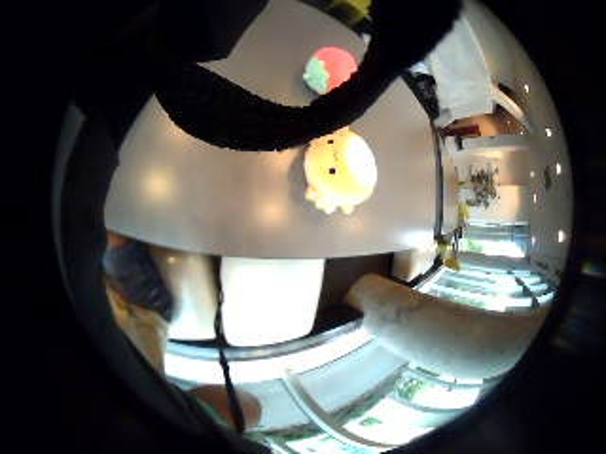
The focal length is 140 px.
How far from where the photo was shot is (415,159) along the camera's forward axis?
0.423 metres

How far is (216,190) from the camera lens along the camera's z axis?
201 millimetres

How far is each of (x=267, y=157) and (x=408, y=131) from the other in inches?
19.91

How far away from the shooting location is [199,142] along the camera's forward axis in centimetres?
17.8

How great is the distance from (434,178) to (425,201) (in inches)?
6.52

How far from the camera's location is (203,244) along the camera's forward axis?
7.95 inches

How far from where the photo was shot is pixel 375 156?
33.0 cm

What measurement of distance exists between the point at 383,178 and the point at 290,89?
31.2 cm

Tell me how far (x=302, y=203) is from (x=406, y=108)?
57.0 centimetres

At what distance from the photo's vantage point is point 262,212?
0.238 meters

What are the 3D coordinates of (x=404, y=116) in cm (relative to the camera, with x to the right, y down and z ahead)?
(35.2, -37.3, 37.9)

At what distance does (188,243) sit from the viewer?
190 mm

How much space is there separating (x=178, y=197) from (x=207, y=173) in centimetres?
6.2

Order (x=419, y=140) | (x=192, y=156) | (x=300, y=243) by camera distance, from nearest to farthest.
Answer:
(x=192, y=156), (x=300, y=243), (x=419, y=140)

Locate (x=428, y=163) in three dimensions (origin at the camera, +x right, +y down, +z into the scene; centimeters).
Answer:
(53.1, -24.1, 47.6)

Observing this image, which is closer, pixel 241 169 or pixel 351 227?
pixel 241 169

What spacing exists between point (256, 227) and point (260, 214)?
2.4cm

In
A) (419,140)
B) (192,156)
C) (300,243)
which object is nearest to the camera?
(192,156)

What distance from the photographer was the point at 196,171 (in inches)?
7.16

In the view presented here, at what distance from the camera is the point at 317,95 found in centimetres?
24.3

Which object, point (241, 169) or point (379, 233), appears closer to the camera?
point (241, 169)

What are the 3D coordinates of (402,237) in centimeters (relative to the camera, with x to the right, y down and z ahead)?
(32.1, 6.4, 42.7)
